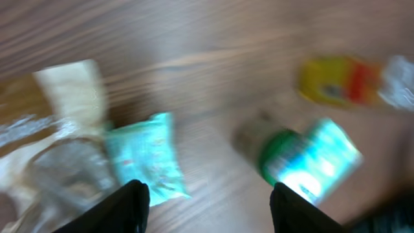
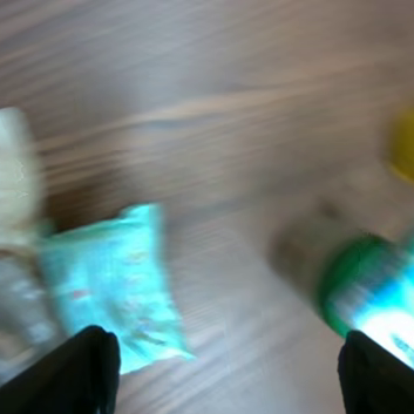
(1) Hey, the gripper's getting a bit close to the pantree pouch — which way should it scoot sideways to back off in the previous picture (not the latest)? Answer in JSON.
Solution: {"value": "right"}
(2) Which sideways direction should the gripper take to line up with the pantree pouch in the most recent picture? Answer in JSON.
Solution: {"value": "left"}
